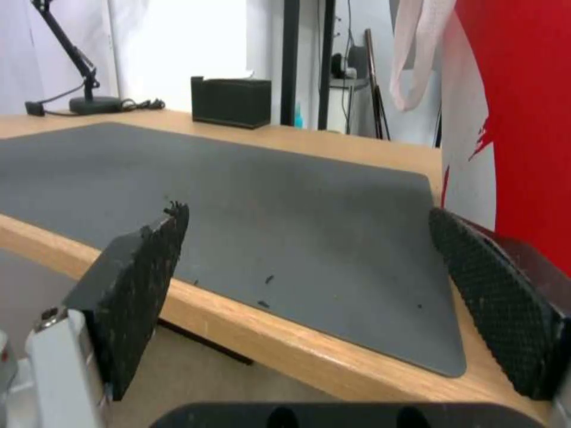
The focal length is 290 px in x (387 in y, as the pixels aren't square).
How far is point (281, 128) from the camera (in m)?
0.833
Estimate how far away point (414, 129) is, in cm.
299.0
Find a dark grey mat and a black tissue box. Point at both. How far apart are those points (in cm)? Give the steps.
Dark grey mat: at (238, 207), depth ≈ 39.5 cm
Black tissue box: at (230, 102), depth ≈ 80.1 cm
Offset in the image plane ≈ 24.3 cm
Depth offset = 80.1 - 39.5 = 40.6 cm
Distance = √(offset in the image plane² + depth offset²) = √(24.3² + 40.6²) = 47.3 cm
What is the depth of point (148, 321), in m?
0.099
